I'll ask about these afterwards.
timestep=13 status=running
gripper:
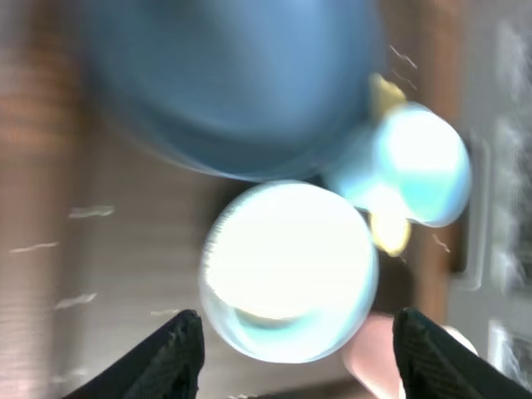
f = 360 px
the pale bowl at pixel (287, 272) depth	28 centimeters
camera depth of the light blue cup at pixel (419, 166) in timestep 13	26 centimeters
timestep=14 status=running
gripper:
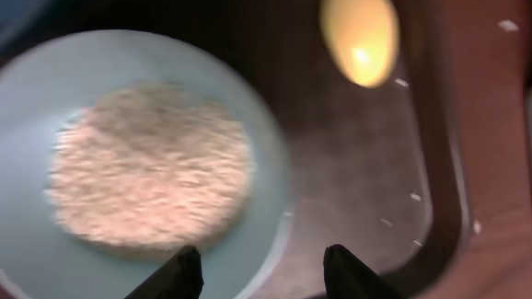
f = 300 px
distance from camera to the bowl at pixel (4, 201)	12 centimeters
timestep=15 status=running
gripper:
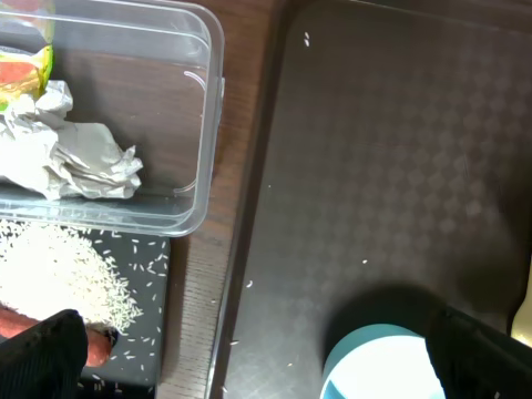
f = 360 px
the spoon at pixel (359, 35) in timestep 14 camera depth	15 centimeters
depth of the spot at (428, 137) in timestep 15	30 centimeters
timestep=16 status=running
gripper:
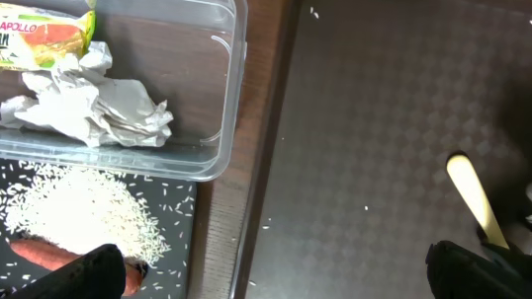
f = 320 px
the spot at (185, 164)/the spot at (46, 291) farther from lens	the spot at (185, 164)
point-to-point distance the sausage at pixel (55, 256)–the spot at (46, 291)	31 centimeters
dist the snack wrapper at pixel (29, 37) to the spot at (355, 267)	37 centimeters
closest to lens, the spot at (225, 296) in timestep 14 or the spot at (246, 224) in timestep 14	the spot at (225, 296) in timestep 14
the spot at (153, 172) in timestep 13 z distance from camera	25 centimeters
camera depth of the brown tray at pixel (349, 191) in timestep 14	17 centimeters
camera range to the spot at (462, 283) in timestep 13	36 centimeters
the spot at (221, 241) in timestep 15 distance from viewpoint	31 centimeters
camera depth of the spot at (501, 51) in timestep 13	35 centimeters
